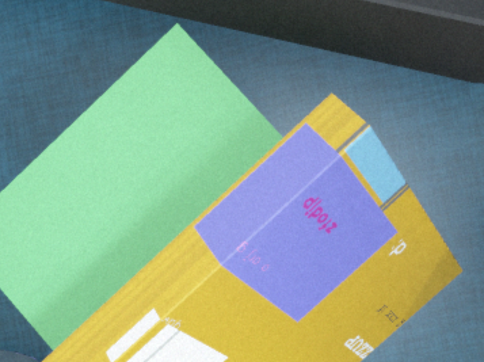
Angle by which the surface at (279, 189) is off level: 35°
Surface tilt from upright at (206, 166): 90°
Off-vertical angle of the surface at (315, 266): 35°
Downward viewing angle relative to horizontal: 82°
